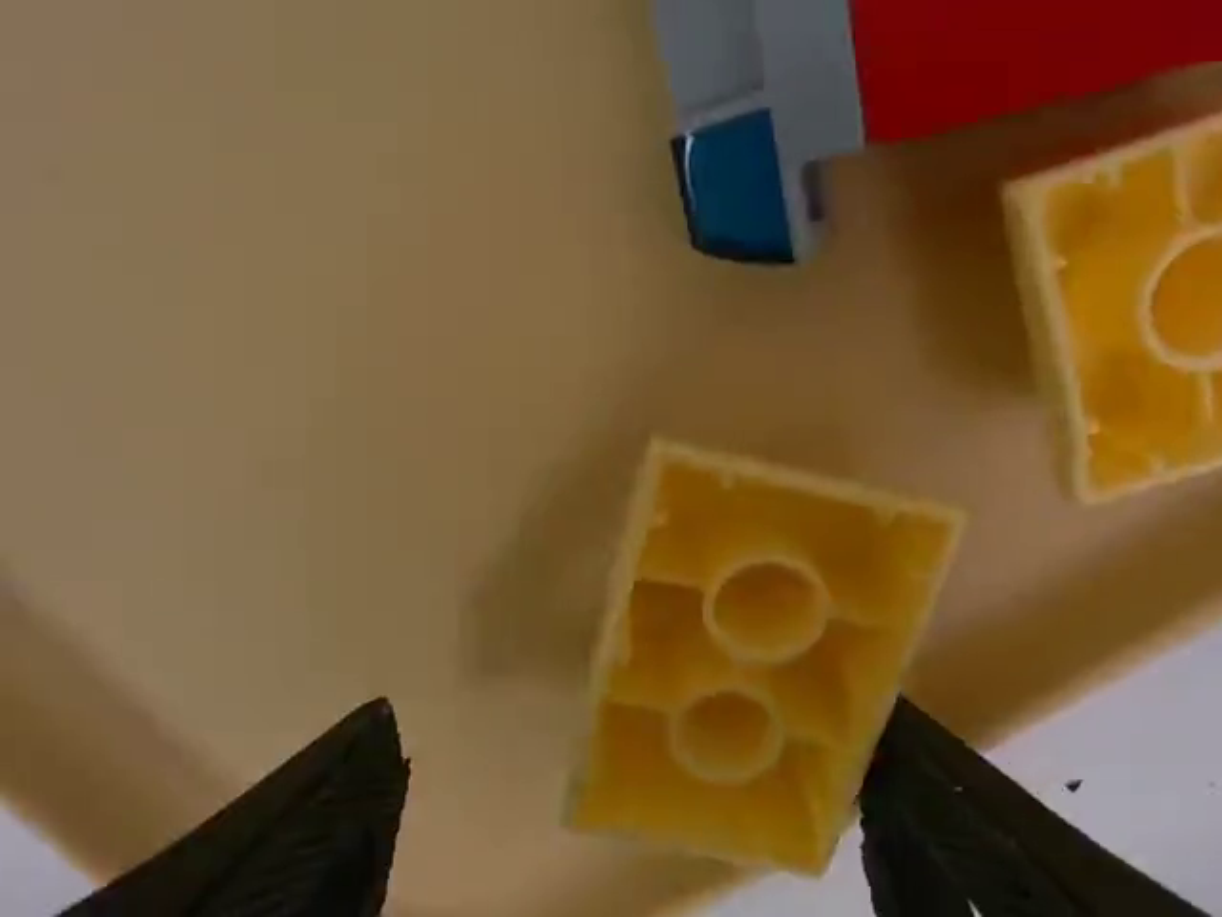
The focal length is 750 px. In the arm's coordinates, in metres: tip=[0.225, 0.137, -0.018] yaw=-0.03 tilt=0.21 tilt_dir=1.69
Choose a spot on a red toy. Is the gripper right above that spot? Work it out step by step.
Red toy: pixel (1041, 54)
Going straight down, the gripper lands at: (631, 736)
Gap right in the image ≈ 0.036 m
Gap up in the image ≈ 0.075 m
Image right, in the arm's axes = (cos(yaw), sin(yaw)) = (cos(-0.03), sin(-0.03)) = (1.000, -0.030)
Image up, in the arm's axes = (-sin(yaw), cos(yaw)) = (0.030, 1.000)
Move = gap right × image right + gap up × image up = 0.036 × (1.000, -0.030) + 0.075 × (0.030, 1.000) = (0.038, 0.074) m
Goal = tip + move = (0.225, 0.137) + (0.038, 0.074) = (0.263, 0.211) m
Length of the move = √(0.038² + 0.074²) = 0.083 m
Lined up (within 0.02 m)? 0.083 ≥ 0.02, so no
